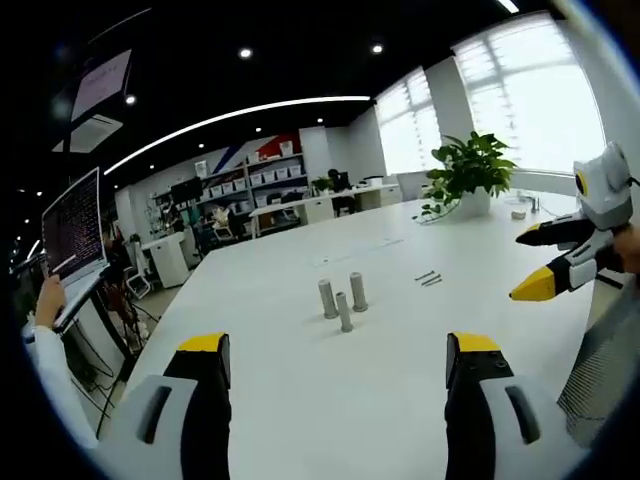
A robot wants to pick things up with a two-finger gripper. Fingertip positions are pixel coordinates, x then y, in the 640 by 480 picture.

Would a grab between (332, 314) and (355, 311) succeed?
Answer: Yes

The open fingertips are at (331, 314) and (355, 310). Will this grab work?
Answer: Yes

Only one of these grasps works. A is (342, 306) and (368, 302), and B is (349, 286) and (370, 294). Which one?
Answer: B

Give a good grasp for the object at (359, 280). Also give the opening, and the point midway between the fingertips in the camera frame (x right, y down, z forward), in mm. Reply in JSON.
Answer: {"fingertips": [[346, 293], [369, 289]], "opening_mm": 39, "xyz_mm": [40, 78, 334]}

